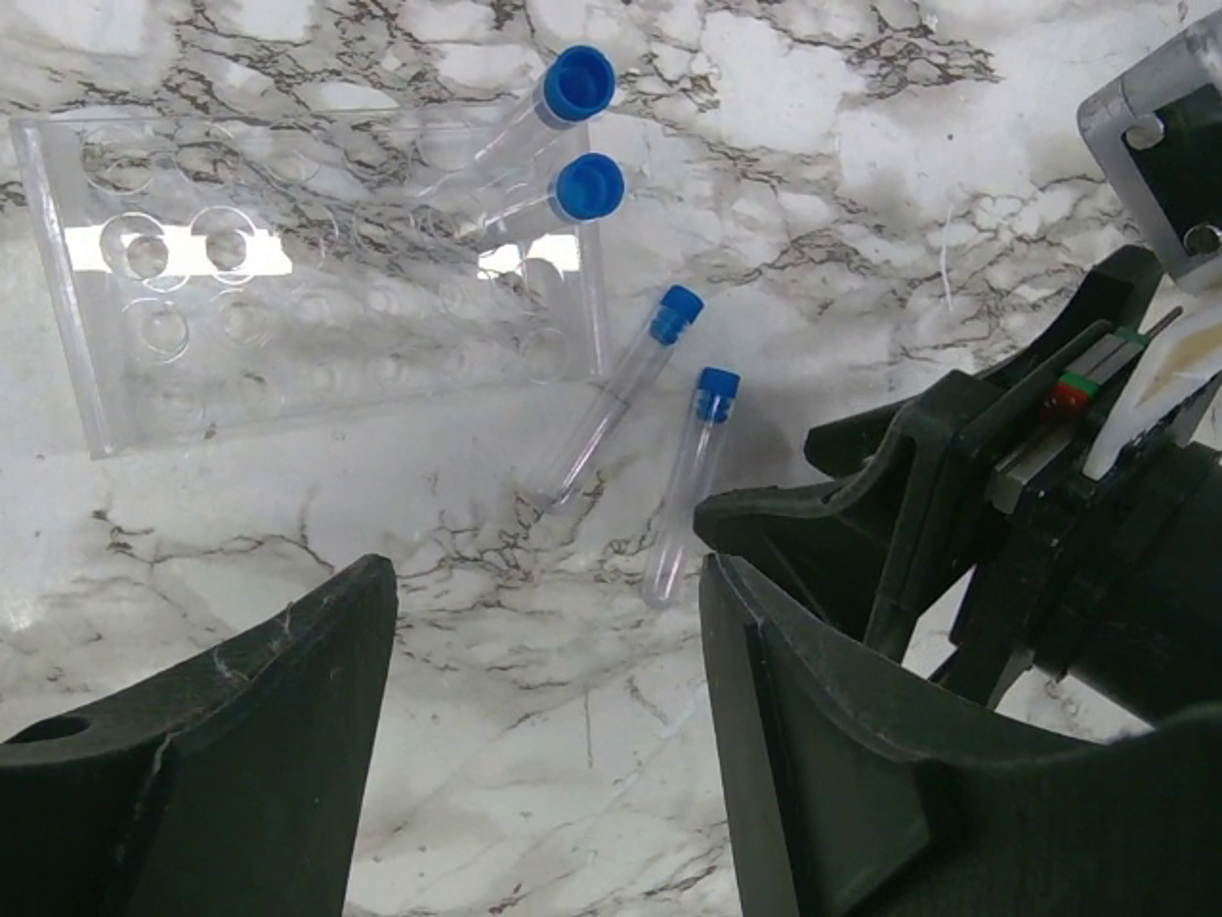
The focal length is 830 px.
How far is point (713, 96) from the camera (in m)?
0.268
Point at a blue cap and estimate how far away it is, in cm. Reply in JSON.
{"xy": [581, 81], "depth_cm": 16.6}
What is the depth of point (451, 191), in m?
0.243
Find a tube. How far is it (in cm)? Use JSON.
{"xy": [716, 383], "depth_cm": 28.1}
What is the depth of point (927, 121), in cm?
30.0
